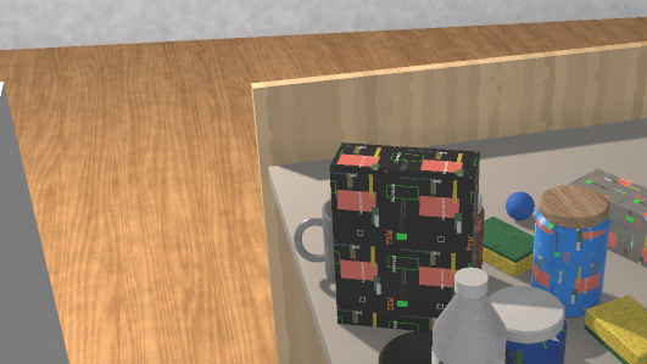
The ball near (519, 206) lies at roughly 126 centimetres from the camera.
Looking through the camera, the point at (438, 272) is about 103 centimetres away.
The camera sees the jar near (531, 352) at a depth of 89 centimetres.
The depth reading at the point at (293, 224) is 131 centimetres.
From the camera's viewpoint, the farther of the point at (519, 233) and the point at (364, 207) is the point at (519, 233).
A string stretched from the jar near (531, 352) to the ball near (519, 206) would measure 40 centimetres.
